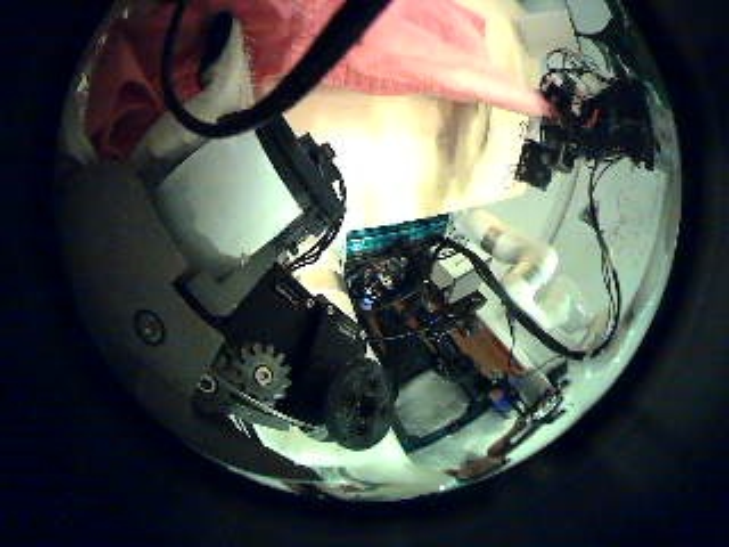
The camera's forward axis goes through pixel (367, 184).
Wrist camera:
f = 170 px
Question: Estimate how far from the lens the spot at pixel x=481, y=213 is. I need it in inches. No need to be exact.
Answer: approx. 17 in

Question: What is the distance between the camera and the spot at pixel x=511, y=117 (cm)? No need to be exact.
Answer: approx. 39 cm

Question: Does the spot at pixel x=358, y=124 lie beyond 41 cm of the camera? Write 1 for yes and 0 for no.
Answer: 0

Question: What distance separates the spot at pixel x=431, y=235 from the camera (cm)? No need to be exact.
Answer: approx. 50 cm

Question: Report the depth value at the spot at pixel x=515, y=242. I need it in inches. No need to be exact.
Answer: approx. 13 in

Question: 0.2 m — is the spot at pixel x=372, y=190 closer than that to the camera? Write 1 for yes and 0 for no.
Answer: 0

